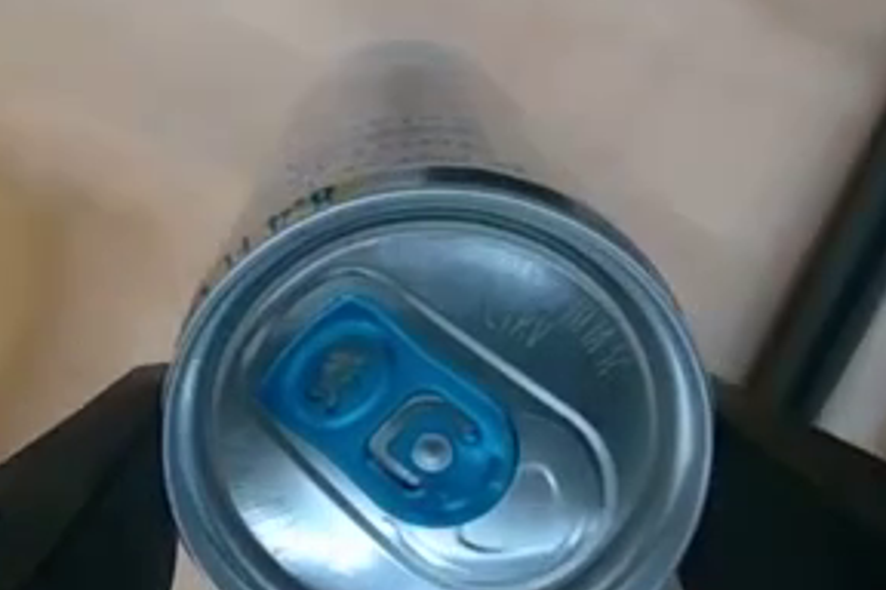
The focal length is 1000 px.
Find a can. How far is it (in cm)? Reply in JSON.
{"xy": [441, 394], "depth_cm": 8.8}
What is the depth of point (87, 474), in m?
0.078
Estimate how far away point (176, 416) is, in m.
0.089
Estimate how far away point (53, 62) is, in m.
0.333
